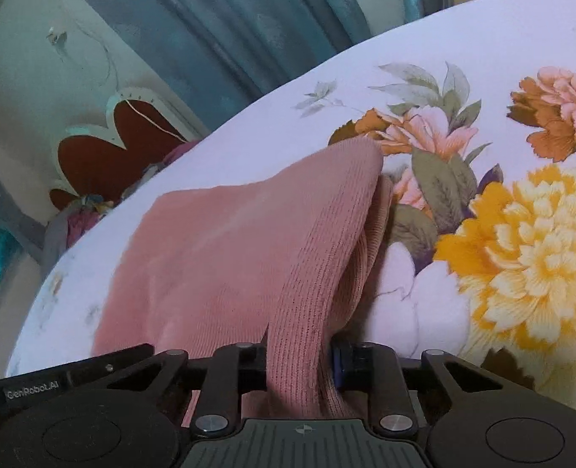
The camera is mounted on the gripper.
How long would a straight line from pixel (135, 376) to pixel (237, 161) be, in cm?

That's roughly 29.8 cm.

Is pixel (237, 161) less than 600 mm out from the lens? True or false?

true

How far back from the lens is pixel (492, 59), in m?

Maybe 0.203 m.

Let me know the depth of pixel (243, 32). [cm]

That's 103.3 cm.

